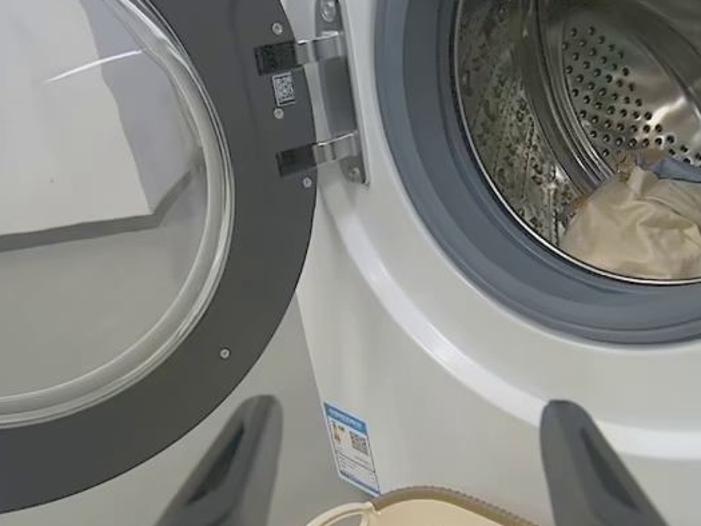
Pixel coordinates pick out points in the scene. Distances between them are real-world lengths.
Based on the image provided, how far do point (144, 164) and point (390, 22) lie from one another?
7.39 inches

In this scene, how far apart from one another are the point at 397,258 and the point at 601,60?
1.065 ft

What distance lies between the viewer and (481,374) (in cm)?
51.3

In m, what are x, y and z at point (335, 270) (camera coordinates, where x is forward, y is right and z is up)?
(0.575, -0.012, -0.006)

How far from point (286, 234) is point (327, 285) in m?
0.104

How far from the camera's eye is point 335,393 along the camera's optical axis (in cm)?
65.7

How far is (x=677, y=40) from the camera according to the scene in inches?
24.78

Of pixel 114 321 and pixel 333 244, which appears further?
pixel 333 244

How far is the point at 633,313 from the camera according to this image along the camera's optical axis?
0.408 m

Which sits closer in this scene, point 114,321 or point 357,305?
point 114,321

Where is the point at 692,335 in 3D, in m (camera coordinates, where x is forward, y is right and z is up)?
(0.389, 0.210, -0.044)

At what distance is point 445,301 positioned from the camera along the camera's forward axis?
0.518 m

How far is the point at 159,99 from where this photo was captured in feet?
1.388

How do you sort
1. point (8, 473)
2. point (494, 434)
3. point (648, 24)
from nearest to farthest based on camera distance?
point (8, 473) < point (494, 434) < point (648, 24)

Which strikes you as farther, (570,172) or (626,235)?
(570,172)

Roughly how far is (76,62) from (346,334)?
31.8 cm

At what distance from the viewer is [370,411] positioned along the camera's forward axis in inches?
24.78

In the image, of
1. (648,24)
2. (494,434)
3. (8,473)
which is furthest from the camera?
(648,24)

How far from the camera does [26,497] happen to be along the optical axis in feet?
1.455

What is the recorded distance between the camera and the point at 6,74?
376 mm

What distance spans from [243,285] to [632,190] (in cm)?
31.7

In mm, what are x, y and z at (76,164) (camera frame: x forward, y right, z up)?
(408, -164, 59)

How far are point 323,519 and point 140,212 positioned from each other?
265 millimetres
